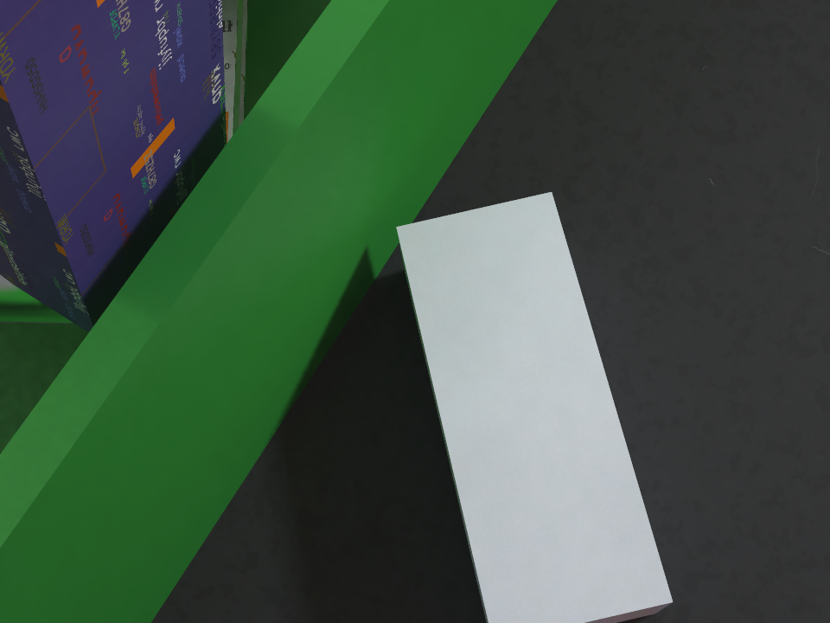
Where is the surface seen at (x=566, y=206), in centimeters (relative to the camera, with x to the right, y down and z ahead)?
(5.3, -3.7, 37.8)

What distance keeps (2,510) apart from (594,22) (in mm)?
277

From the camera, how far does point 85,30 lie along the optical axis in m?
0.187

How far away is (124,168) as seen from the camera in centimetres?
23.6

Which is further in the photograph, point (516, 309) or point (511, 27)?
point (511, 27)

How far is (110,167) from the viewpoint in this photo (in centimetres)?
22.9

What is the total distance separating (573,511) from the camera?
12.06 inches

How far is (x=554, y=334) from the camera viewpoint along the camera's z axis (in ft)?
1.067

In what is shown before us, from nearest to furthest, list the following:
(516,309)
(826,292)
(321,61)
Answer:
(321,61) → (516,309) → (826,292)

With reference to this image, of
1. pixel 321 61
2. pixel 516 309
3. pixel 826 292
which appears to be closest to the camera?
pixel 321 61

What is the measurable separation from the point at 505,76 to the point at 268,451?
16.0cm

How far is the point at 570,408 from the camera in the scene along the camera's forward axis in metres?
0.317

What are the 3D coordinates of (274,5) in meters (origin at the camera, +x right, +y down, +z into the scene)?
(-0.054, -0.117, 0.412)

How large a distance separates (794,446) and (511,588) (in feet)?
0.356

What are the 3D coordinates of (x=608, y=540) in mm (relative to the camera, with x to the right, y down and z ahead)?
(54, 64, 303)

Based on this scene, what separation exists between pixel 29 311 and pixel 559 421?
151 mm

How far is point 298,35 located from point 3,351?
0.157 meters

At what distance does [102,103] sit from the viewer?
20.9 cm

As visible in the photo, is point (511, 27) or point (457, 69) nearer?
point (457, 69)

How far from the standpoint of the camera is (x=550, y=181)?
0.382 m

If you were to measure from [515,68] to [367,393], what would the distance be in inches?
5.28

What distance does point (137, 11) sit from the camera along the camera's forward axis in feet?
0.659
